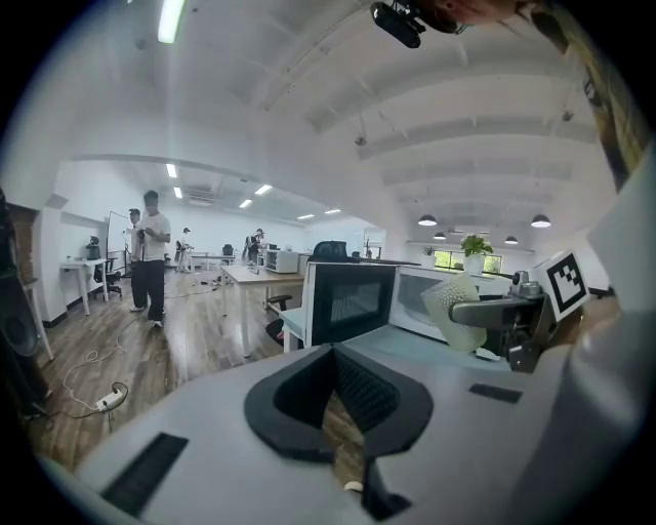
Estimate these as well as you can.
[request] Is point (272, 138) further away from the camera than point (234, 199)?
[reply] no
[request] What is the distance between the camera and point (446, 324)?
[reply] around 17 cm
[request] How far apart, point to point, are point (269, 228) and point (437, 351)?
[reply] around 550 cm
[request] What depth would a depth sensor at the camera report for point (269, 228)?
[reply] around 507 cm
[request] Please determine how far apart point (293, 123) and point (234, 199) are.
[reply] around 364 cm
